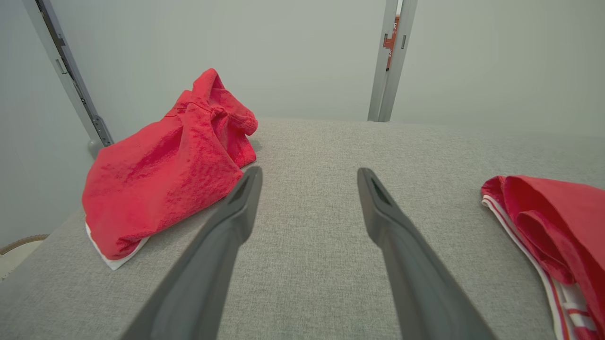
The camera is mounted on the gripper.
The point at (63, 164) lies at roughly 55.9 centimetres from the camera.
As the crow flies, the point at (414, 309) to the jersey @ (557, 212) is 22.6 centimetres.
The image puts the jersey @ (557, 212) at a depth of 18.3 centimetres.
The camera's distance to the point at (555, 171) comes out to 30.8 centimetres.
